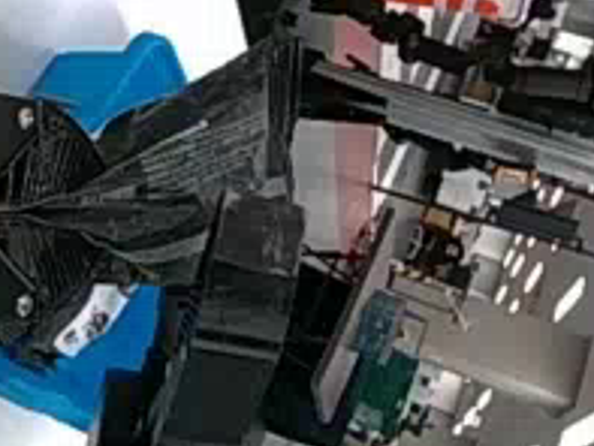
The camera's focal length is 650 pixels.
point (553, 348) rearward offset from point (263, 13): 4.7 meters
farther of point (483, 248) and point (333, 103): Point (483, 248)
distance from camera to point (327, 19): 2.1 meters
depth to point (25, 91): 0.4 meters
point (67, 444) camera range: 0.6 meters
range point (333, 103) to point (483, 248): 7.7 meters
